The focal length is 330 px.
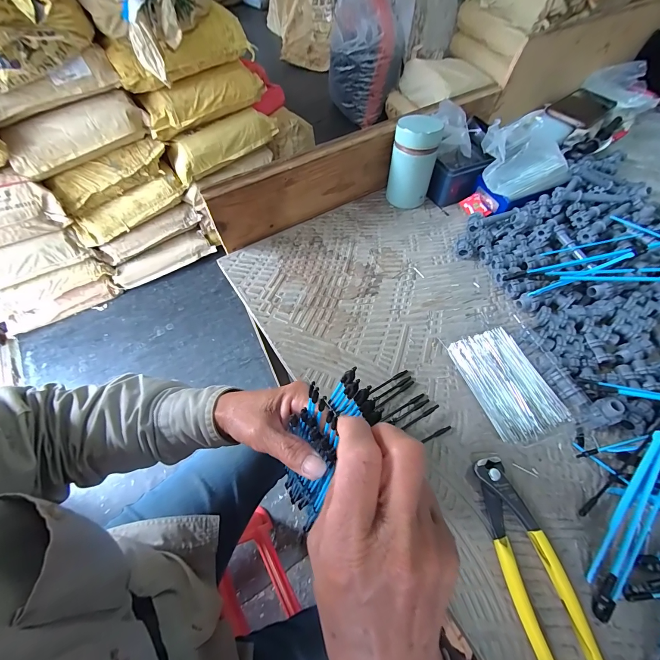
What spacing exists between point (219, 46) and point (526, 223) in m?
1.11

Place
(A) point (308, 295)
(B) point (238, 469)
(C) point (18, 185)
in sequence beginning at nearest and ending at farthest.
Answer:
(A) point (308, 295), (B) point (238, 469), (C) point (18, 185)

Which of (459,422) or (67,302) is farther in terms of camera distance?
(67,302)

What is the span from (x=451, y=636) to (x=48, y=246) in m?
1.59

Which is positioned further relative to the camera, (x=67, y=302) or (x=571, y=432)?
(x=67, y=302)

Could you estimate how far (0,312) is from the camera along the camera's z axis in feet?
3.74

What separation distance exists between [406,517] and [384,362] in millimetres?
242

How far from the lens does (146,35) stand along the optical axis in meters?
0.85

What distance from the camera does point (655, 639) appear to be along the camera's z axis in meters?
0.24

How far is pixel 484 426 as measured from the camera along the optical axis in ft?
1.10

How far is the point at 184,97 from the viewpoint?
104.2 cm

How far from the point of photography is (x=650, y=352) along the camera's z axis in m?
0.36

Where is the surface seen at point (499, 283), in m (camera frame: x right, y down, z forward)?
(0.228, -0.063, 0.436)

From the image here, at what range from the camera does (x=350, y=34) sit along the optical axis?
5.860 ft

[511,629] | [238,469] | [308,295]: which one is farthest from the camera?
[238,469]

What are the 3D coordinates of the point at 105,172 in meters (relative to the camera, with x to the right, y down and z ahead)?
(-0.749, -0.526, 1.084)

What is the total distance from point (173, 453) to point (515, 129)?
60.3 cm

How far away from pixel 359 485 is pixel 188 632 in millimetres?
324

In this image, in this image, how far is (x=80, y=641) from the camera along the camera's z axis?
0.603 feet

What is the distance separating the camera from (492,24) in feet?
5.44

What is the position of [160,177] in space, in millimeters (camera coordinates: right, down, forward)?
(-608, -549, 1169)

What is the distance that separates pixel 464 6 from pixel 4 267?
7.955ft
